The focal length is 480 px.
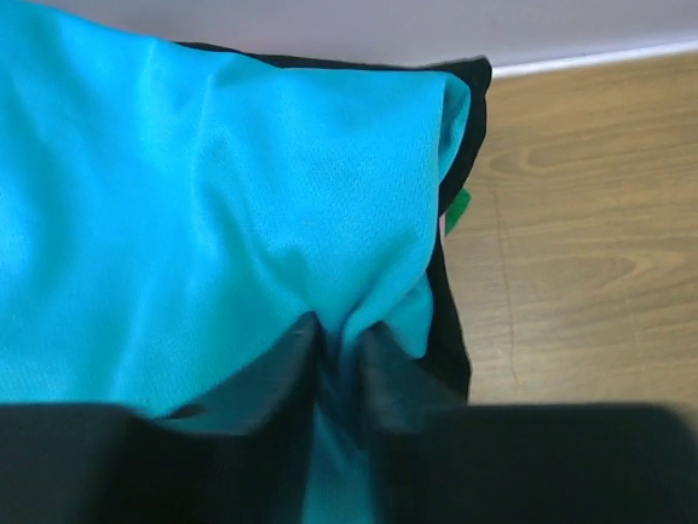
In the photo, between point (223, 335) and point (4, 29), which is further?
point (4, 29)

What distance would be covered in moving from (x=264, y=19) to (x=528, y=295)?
21.3 centimetres

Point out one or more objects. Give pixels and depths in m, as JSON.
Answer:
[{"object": "teal t-shirt", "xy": [148, 208], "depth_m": 0.169}]

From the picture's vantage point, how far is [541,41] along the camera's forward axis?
0.284 meters

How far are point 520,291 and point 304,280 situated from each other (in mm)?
187

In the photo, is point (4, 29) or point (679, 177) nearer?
point (4, 29)

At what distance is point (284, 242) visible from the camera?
5.67 inches

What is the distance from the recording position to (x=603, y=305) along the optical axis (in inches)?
11.06

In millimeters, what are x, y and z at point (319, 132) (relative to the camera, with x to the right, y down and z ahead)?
(-9, -41, 150)

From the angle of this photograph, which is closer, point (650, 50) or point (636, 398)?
point (636, 398)

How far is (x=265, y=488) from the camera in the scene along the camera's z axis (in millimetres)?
63

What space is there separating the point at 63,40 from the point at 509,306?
0.844 ft

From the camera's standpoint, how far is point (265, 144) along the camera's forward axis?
0.155 meters

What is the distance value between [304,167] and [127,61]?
92 millimetres

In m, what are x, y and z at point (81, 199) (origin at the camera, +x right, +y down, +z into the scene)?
(-0.095, -0.022, 0.170)

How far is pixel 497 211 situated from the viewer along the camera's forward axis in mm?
299

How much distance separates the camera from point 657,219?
288 mm

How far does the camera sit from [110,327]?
155mm
